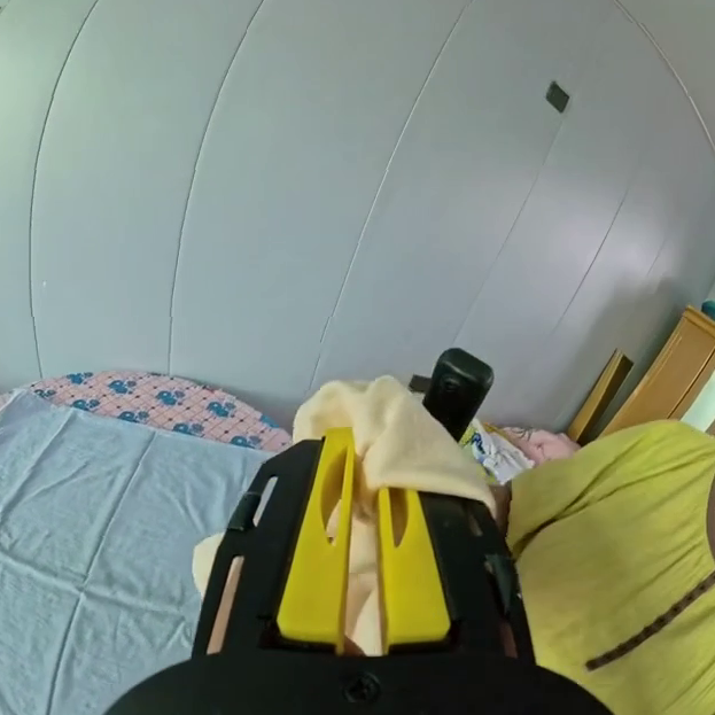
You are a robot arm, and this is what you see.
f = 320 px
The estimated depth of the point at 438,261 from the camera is 1.4 meters.
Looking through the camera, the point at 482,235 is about 1.4 meters away.
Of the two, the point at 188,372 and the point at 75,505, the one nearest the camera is the point at 75,505.
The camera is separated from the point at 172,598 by 0.5 meters.
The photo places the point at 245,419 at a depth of 1.3 meters.
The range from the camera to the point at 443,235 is 1.3 meters.
